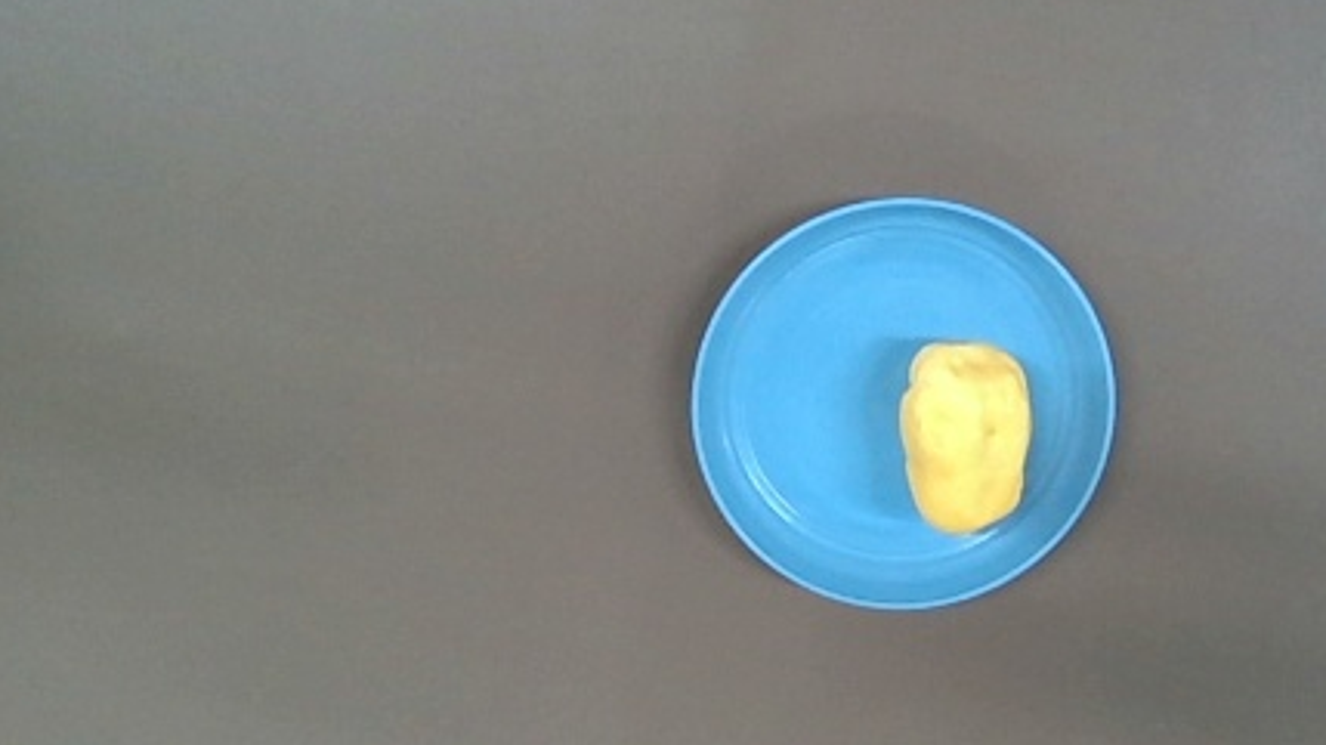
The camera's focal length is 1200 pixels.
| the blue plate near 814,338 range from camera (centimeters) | 57 |
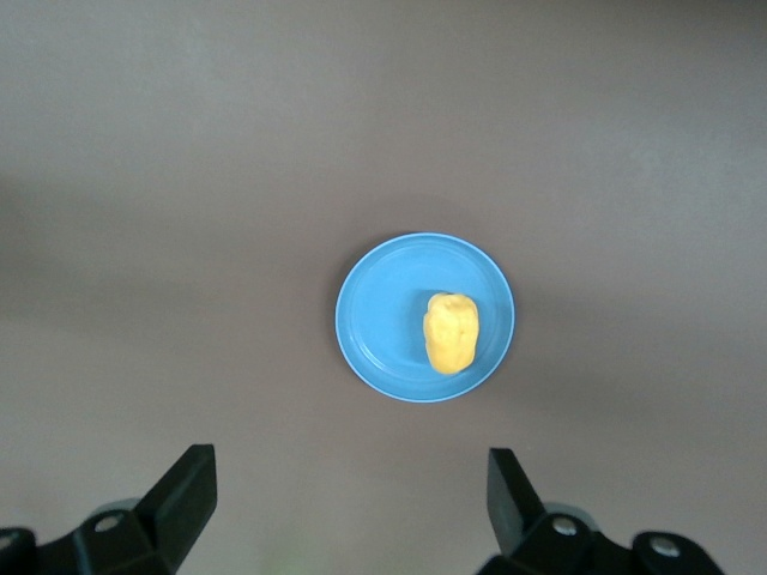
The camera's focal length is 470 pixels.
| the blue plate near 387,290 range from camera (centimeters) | 52 |
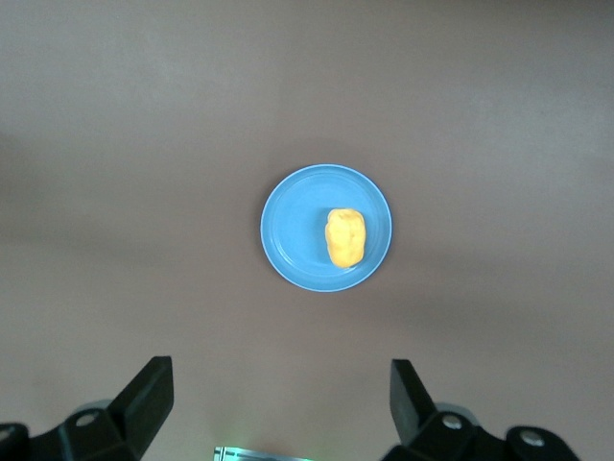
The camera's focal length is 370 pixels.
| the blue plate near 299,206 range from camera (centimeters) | 57 |
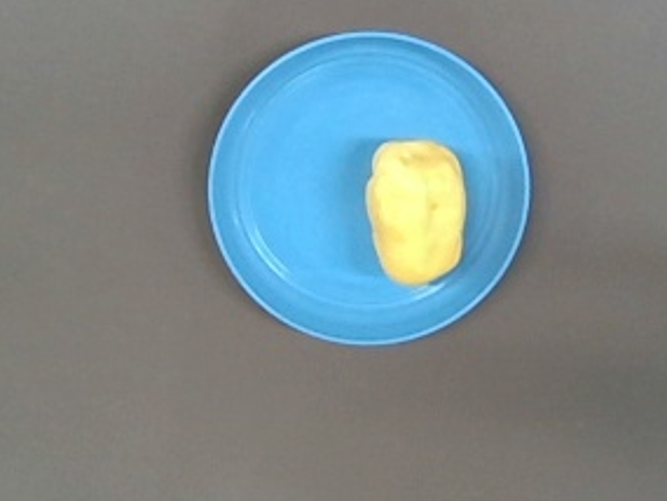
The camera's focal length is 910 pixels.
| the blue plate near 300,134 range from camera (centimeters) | 57 |
